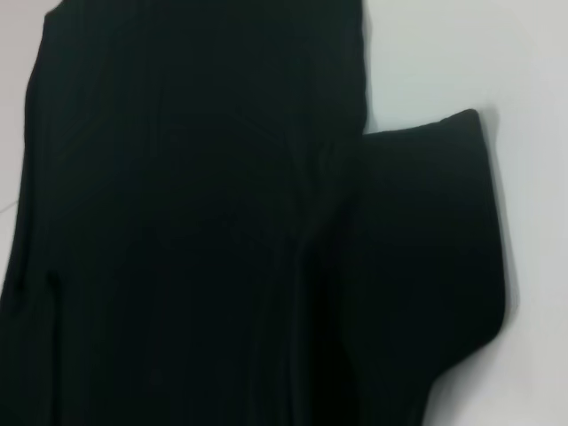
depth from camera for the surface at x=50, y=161 Roughly 25 in.
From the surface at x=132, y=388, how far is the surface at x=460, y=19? Straight line: 14 in.
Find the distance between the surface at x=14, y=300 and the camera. Looks like 23 in.
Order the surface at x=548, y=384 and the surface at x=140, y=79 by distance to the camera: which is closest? Should be the surface at x=548, y=384.
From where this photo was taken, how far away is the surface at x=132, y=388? Around 16 in.
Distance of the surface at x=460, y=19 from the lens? Approximately 13 in.
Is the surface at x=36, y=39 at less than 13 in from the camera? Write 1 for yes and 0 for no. 0
